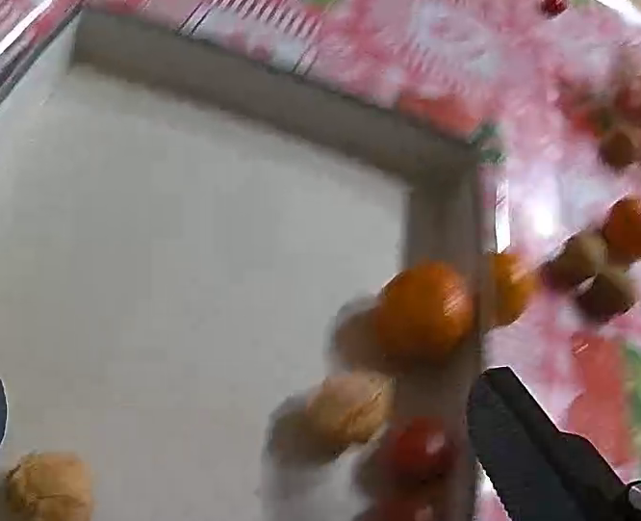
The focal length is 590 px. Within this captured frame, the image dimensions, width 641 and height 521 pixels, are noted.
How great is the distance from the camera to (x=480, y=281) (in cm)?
24.0

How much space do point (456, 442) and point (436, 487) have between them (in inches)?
0.70

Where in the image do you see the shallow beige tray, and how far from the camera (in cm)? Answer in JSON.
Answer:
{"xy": [153, 221], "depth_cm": 23.4}

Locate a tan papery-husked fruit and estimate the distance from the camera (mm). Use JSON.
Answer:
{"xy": [49, 500], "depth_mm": 144}

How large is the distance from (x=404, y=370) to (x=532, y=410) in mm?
141

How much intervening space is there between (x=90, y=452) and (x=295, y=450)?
71 mm

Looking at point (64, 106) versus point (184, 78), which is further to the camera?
point (184, 78)

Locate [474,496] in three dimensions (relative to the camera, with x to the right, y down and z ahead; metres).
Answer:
(0.053, 0.079, 0.185)

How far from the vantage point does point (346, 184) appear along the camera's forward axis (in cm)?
28.2

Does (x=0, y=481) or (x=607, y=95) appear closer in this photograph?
(x=0, y=481)

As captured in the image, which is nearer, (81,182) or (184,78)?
(81,182)

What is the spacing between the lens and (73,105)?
0.818 ft

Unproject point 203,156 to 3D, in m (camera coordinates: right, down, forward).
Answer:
(-0.052, -0.046, 0.260)

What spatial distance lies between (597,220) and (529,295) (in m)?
0.13

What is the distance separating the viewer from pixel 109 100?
258 mm

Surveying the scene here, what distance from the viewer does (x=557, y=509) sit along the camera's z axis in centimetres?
8.1

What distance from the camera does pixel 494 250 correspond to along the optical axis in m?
0.26

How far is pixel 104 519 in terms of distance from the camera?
0.554 feet

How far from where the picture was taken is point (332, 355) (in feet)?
0.76
